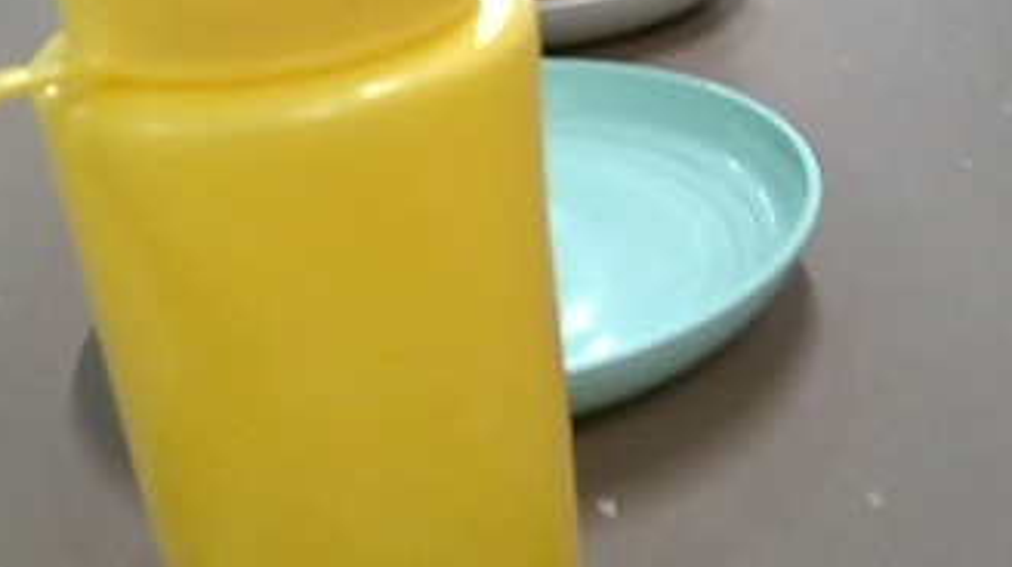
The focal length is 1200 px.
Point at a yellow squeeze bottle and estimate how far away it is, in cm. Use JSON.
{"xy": [288, 112], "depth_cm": 9.3}
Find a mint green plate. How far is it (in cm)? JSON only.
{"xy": [680, 186], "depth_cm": 35.3}
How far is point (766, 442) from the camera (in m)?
0.256
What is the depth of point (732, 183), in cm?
34.4
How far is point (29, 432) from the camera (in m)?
0.294
